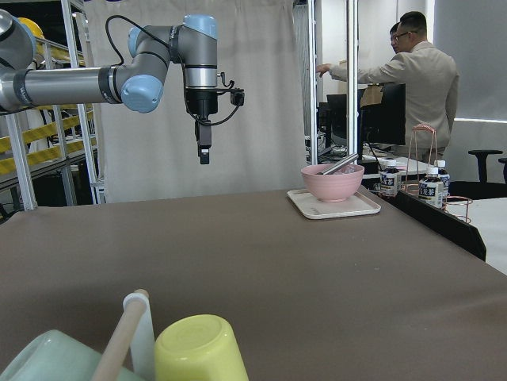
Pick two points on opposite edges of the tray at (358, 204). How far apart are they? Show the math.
Real span ≈ 25.6 cm
Opposite edges: (294, 203), (380, 208)
Span in pixels = sqrt((380 - 294)^2 + (208 - 203)^2) = 86 px
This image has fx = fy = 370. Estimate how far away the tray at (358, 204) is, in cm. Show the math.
Depth = focal length * real span / span in pixels = 370 * 25.6 / 86 = 110.1 cm
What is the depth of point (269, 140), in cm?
190.1
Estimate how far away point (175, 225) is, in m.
1.032
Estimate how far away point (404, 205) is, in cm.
101.4
